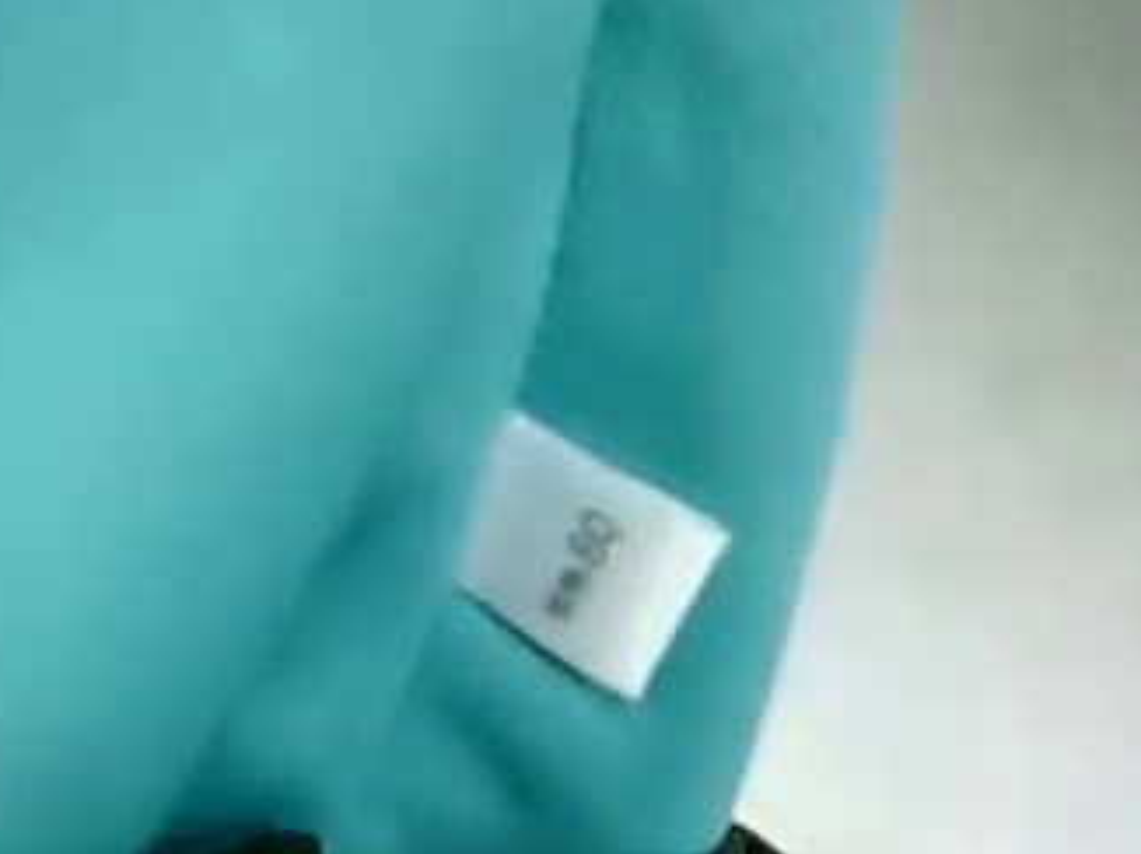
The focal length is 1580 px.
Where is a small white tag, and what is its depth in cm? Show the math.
Position in the image: (586, 558)
Endpoints: (478, 503), (683, 616)
Apparent size = sqrt((683 - 478)^2 + (616 - 503)^2) = 234 px
True size ≈ 2.0 cm
Distance = focal length * true size / apparent size = 1580 * 2.0 / 234 = 13.5 cm
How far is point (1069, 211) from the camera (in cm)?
13.0
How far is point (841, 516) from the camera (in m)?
0.140
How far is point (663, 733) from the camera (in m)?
0.135
